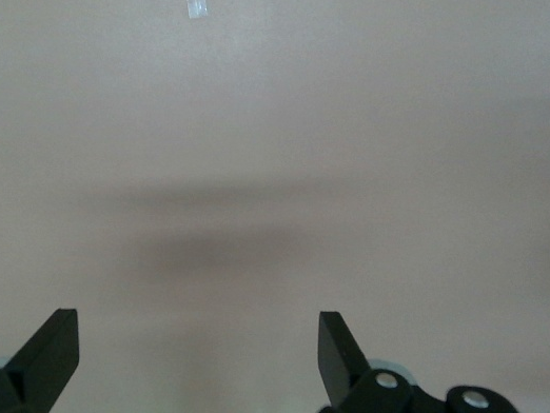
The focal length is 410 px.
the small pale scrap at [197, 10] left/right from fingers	left 0.026 m
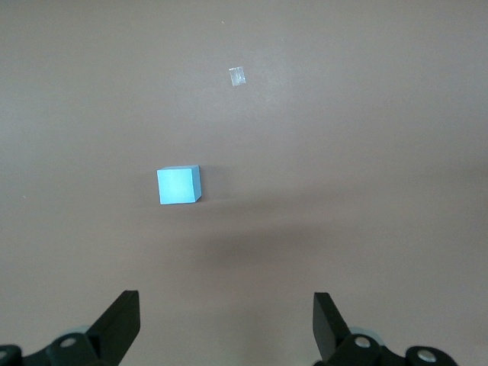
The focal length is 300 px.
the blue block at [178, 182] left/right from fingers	left 0.105 m
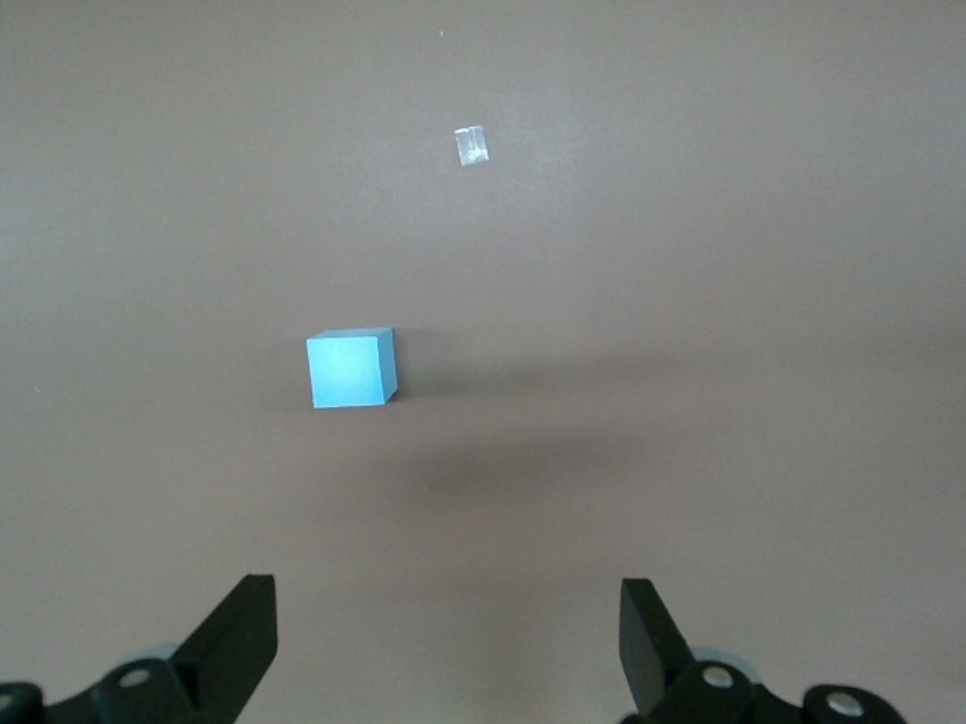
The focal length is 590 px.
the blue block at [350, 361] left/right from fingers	left 0.104 m
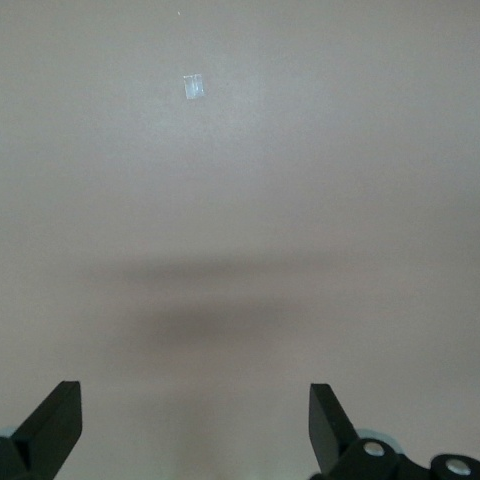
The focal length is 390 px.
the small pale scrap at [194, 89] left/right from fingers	left 0.026 m
